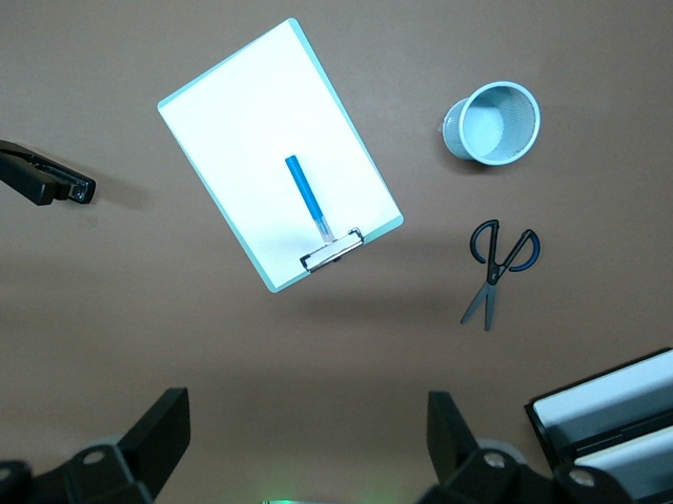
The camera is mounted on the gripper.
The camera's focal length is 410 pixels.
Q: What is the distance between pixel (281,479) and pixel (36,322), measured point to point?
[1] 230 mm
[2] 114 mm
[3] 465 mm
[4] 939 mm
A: 3
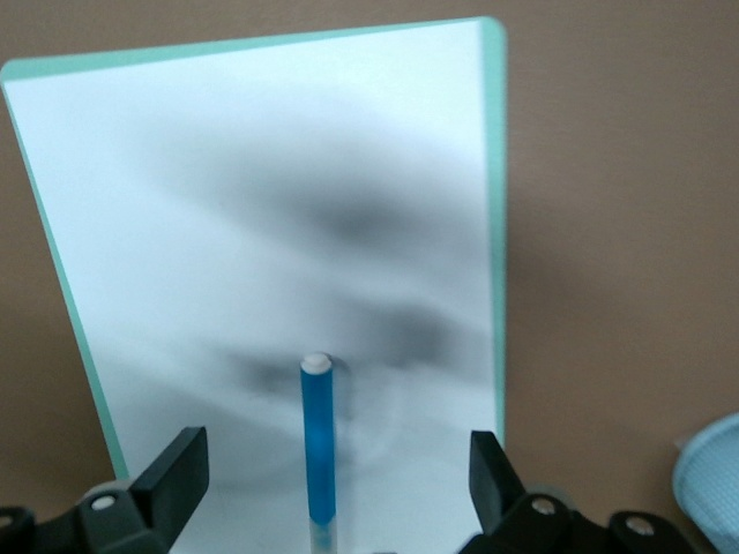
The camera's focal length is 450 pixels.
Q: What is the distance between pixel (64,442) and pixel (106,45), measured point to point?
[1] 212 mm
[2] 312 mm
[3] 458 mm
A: 1
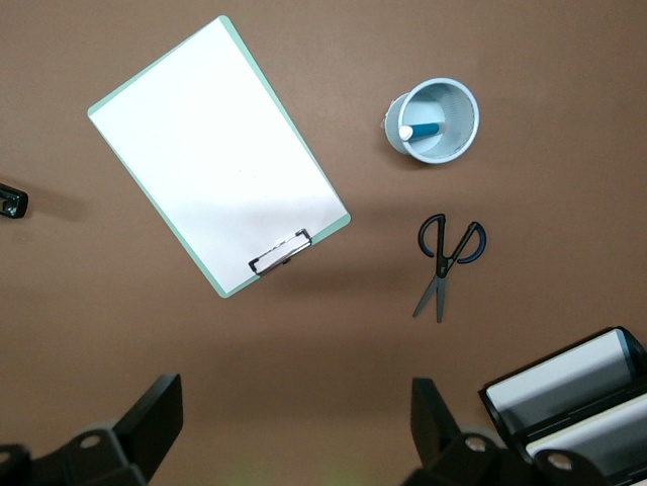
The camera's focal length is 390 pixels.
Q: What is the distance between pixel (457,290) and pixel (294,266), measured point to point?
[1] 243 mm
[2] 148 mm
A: 1
